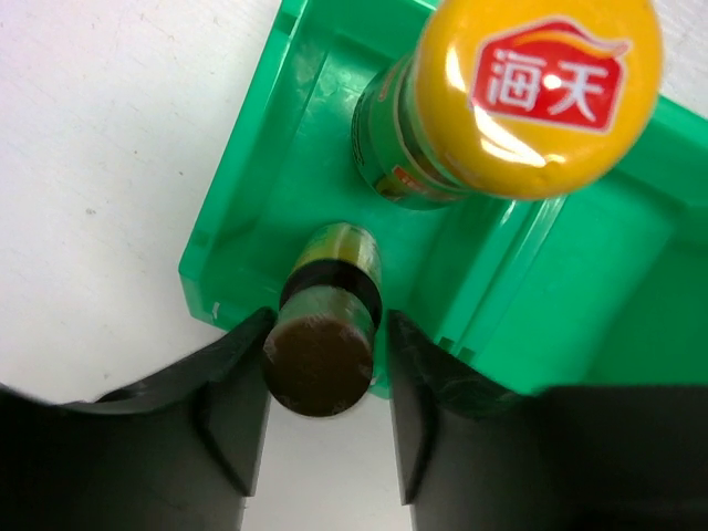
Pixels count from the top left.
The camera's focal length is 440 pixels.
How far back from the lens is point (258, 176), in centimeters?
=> 20.2 centimeters
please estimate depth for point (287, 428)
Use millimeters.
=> 280 millimeters
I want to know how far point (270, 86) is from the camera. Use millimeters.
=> 164 millimeters
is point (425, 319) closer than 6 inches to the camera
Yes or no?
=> no
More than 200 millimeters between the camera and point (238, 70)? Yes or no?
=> yes
